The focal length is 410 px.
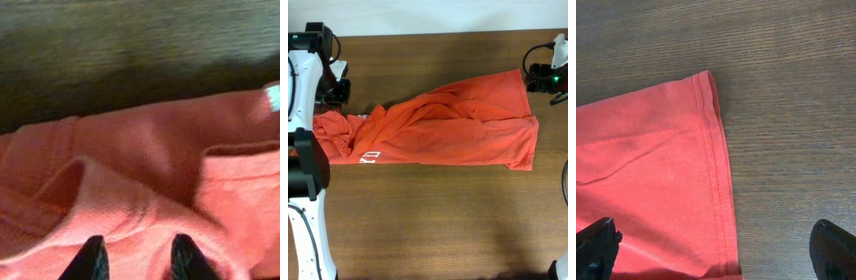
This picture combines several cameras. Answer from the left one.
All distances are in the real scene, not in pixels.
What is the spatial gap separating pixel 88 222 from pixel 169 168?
3.5 cm

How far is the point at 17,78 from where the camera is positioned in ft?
0.51

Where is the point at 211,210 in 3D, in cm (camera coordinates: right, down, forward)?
(2.5, 2.5, 14.7)

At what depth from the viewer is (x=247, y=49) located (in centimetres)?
14.7

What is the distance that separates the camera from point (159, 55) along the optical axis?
14.8cm

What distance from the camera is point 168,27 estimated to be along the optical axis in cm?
14.3

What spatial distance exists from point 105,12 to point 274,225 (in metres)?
0.10

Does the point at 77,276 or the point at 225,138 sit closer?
the point at 77,276

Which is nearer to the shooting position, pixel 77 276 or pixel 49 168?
pixel 77 276

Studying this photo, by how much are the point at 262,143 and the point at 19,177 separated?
0.09 meters

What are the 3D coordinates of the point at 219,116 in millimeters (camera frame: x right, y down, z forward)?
(28, -8, 146)

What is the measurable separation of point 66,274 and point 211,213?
0.08m

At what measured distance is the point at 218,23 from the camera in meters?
0.14

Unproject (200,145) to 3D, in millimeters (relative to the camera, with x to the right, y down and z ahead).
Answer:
(21, 2, 147)

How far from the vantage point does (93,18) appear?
14.2cm

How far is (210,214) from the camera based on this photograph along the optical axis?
0.15m

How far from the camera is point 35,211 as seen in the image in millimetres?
138

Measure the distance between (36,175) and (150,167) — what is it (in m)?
0.04

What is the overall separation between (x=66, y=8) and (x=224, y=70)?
61 mm

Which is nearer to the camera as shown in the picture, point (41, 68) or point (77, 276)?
point (77, 276)

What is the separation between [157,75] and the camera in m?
0.15
